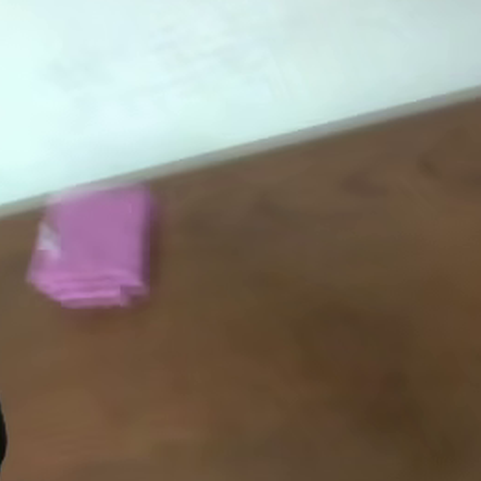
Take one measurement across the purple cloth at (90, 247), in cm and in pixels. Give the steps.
Physical span: about 12.2 cm
Edges: (36, 247), (147, 247)
Span in the image = 147 - 36 = 111 px
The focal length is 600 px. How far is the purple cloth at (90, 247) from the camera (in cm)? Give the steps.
Depth = focal length * physical span / span in the image = 600 * 12.2 / 111 = 65.9 cm
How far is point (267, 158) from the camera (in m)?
0.77
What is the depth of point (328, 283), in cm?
63.9
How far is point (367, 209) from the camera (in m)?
0.70
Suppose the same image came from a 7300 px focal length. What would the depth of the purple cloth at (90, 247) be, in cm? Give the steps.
Depth = focal length * physical span / span in the image = 7300 * 12.2 / 111 = 802.3 cm
